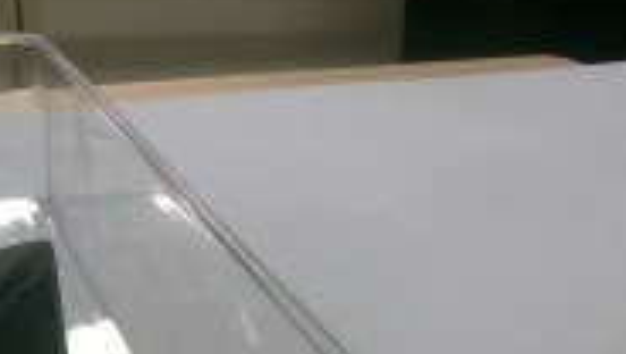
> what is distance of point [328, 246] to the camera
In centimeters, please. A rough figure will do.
32 cm
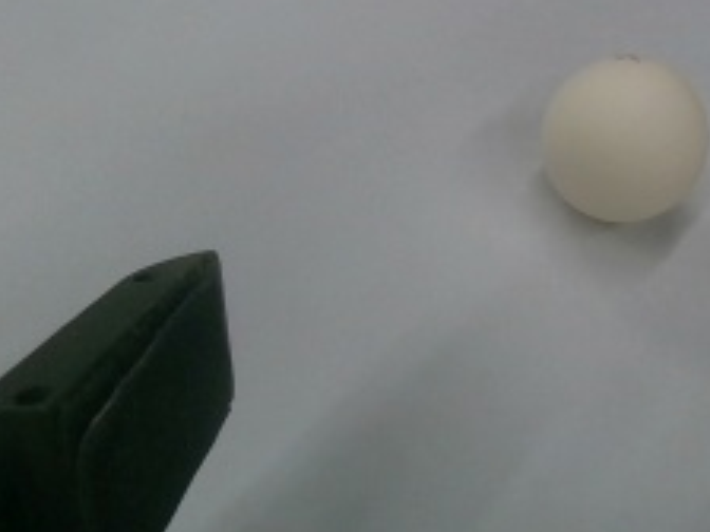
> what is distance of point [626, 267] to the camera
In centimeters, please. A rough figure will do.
16 cm
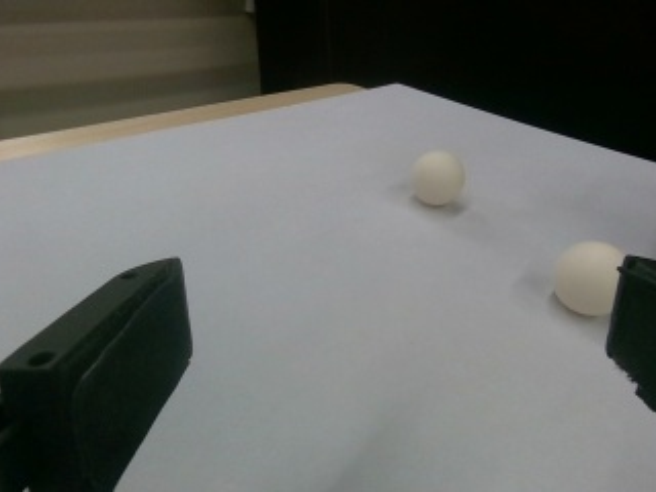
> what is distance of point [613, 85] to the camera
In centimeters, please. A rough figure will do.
73 cm
